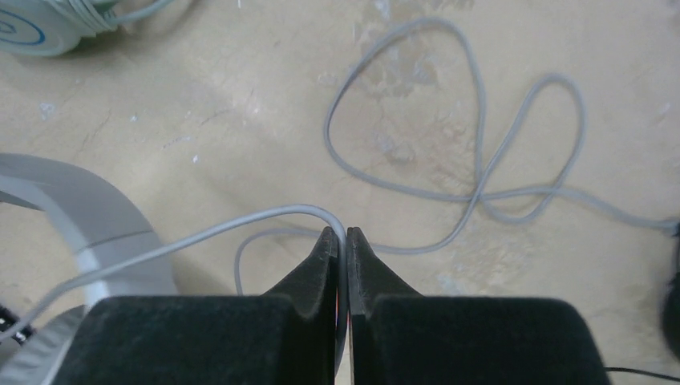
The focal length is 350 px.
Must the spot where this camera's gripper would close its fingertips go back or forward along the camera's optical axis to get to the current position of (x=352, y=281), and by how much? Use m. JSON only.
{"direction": "back", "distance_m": 0.061}

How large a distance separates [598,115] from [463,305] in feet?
1.32

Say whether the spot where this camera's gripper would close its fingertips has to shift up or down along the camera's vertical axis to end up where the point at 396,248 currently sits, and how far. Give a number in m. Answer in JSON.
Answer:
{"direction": "down", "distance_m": 0.034}

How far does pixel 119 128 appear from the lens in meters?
0.34

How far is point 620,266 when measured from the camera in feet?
1.14

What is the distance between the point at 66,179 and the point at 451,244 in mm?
302

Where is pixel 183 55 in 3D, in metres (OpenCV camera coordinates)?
(-0.158, -0.138, 0.334)

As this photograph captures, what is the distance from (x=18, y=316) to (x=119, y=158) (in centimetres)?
18.6

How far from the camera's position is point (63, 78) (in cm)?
33.3

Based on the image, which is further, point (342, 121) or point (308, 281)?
point (342, 121)

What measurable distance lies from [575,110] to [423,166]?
0.16 m

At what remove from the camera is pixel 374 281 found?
0.09 meters

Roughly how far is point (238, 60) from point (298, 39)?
6.2 cm

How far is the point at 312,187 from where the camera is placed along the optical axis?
0.34 metres

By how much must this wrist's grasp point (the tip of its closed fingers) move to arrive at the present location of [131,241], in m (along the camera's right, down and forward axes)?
(-0.098, 0.005, 0.011)

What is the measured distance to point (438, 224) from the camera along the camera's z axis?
1.127 feet

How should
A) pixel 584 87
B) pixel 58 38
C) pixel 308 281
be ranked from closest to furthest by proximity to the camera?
pixel 308 281 < pixel 58 38 < pixel 584 87

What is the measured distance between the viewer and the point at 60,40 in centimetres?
29.8

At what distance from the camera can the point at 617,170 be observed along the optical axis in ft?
1.13

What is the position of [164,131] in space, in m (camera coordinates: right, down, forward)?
(-0.177, -0.065, 0.336)

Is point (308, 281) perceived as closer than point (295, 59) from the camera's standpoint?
Yes

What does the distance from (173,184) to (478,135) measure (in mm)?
301

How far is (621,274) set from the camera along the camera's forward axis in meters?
0.35

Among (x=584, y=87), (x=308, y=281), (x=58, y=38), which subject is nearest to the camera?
(x=308, y=281)

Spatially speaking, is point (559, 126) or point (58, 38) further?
point (559, 126)

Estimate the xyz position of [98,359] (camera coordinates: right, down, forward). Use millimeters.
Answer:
(-22, 14, 31)

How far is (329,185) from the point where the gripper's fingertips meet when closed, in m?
0.19
